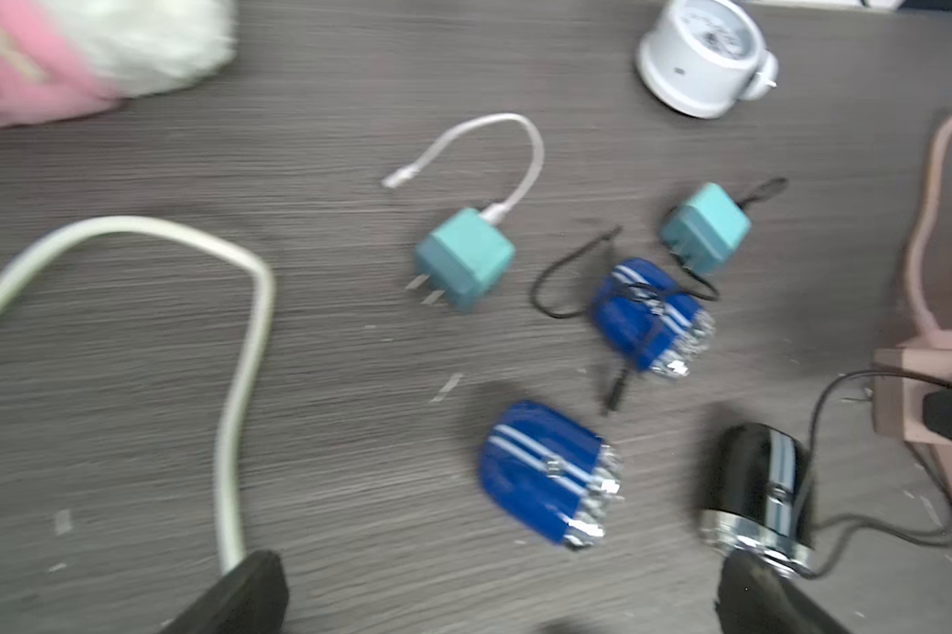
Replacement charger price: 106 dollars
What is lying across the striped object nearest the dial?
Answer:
A thin black cable
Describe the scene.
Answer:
Several small items and cables lie on a grey, wood-grain surface, including teal plug adapters and rounded objects with pale stripes and shiny silver ends. A white device with a round dial sits near the top, and something pink and fluffy white is in the top left corner. Dark gripper tips show at the bottom edge.
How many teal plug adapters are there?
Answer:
Two
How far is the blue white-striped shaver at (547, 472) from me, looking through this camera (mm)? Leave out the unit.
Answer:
224
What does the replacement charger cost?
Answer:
106 dollars
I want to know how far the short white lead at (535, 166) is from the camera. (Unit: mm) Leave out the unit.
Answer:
339
